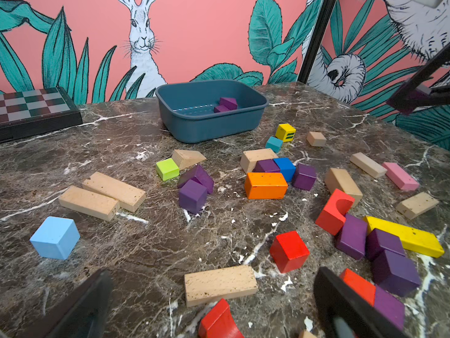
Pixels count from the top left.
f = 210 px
forward gap from fingertips along the approach axis to the dark blue-grey storage bin at (209, 125): 33.7 cm.
L/R offset from the jaws to the dark blue-grey storage bin at (209, 125): Left: 0.4 cm.
